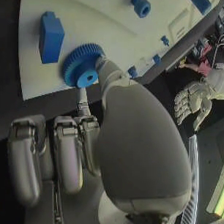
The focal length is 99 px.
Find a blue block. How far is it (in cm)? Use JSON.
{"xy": [51, 36], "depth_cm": 4.7}
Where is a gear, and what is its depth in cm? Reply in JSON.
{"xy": [84, 66], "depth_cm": 10.8}
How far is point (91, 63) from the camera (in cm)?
11.0
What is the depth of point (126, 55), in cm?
17.5
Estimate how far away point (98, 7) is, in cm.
6.3
